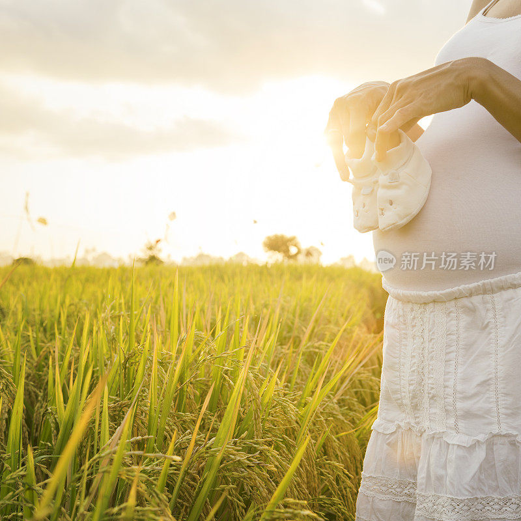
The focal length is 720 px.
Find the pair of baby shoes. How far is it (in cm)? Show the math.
Pixel: (388, 186)
Edge pixels: (362, 232), (413, 143)
Size in the image = sqrt((413 - 362)**2 + (232 - 143)**2) = 103 px
Actual size ~ 11.0 cm
Distance = focal length * actual size / size in the image = 720 * 11.0 / 103 = 76.9 cm
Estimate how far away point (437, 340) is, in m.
0.79
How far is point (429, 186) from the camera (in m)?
0.78
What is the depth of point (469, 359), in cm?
76.5
